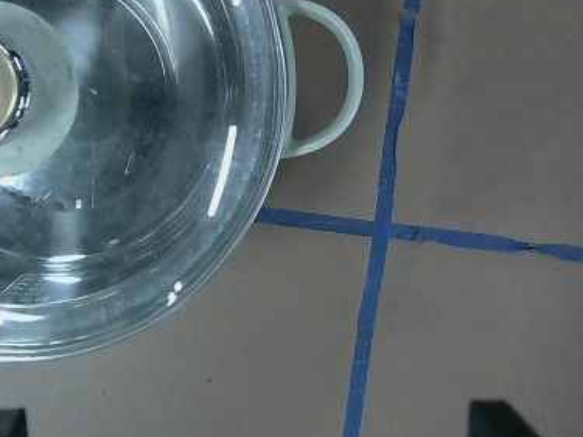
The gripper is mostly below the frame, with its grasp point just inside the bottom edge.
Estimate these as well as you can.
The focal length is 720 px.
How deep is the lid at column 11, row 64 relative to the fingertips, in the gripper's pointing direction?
4.3 in

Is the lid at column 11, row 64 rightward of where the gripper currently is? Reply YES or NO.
NO

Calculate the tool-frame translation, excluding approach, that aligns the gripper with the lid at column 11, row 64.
3.0 in left, 3.3 in up

